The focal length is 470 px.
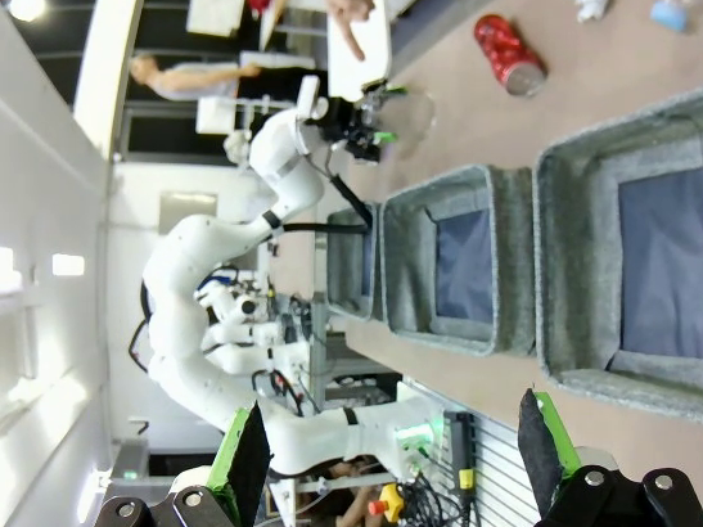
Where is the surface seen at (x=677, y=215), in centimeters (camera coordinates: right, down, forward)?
(28.0, -4.5, 33.6)

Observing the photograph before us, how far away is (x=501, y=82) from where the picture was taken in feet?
1.695

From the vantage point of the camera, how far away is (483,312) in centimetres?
62.4

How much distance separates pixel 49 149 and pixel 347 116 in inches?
135.92

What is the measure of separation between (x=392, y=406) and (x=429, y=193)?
1.884 feet

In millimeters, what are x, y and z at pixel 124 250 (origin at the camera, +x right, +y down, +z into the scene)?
(-2808, -191, 5368)

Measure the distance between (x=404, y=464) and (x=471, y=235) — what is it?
0.620m

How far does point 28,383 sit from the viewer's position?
2.748 metres

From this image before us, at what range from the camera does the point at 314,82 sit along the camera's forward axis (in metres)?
0.819

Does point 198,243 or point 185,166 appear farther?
point 185,166

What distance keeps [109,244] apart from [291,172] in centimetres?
523.5

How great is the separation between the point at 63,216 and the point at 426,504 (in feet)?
13.244

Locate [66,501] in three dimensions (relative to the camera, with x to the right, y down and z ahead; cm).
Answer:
(-251.1, 202.9, 318.6)

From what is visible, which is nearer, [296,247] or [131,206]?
[296,247]

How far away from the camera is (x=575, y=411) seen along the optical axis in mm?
453

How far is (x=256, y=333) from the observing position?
252.2 centimetres

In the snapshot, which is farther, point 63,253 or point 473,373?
point 63,253

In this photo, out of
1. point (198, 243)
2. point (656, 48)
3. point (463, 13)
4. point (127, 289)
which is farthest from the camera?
point (127, 289)

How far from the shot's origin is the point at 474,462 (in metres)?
0.869

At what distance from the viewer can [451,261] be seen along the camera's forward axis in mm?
707

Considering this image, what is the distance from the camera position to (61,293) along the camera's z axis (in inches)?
143.47

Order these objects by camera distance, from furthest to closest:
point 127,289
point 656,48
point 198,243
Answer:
point 127,289 > point 198,243 > point 656,48

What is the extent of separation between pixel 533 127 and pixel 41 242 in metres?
3.764
